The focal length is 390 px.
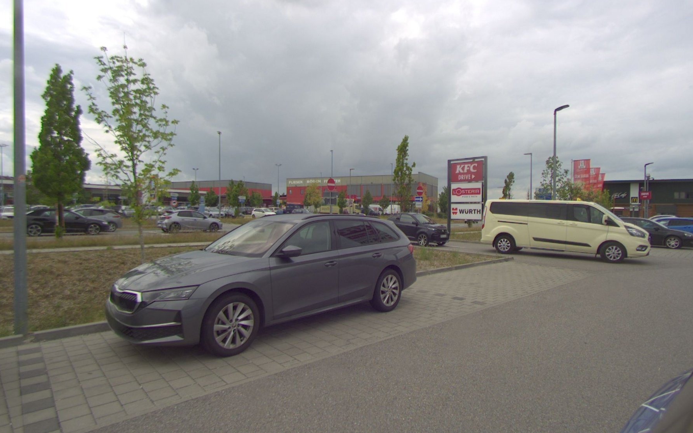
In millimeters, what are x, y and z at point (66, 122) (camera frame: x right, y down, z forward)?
(-10845, -3500, 14892)

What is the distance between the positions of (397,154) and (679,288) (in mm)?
22345

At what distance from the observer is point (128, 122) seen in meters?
9.24

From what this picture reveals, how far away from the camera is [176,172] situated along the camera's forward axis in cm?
946

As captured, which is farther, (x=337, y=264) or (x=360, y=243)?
(x=360, y=243)

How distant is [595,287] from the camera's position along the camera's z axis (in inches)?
315

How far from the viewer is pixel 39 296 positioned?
9757 millimetres

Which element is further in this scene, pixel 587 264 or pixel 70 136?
pixel 70 136

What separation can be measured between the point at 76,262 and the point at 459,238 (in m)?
16.2

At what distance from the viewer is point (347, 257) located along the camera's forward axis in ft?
17.4

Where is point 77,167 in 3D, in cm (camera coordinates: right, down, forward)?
(-1050, -184, 1500)

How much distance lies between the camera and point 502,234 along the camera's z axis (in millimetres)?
14707

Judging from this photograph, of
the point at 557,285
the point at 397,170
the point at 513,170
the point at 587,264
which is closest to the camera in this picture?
the point at 557,285

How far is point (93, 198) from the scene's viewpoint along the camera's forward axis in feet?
30.3

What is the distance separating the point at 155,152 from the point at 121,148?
737 millimetres

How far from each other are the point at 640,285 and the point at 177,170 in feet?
36.2

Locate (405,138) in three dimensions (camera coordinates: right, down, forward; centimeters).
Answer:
(444, -564, 2895)

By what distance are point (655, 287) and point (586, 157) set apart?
29.8m

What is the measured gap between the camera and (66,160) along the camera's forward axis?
48.6ft

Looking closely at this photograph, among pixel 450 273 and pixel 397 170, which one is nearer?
pixel 450 273

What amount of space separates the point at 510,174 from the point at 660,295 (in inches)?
1606

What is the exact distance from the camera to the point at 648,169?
105 ft

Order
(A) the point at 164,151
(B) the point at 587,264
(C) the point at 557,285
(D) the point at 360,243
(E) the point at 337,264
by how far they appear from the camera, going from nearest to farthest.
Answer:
1. (E) the point at 337,264
2. (D) the point at 360,243
3. (C) the point at 557,285
4. (A) the point at 164,151
5. (B) the point at 587,264
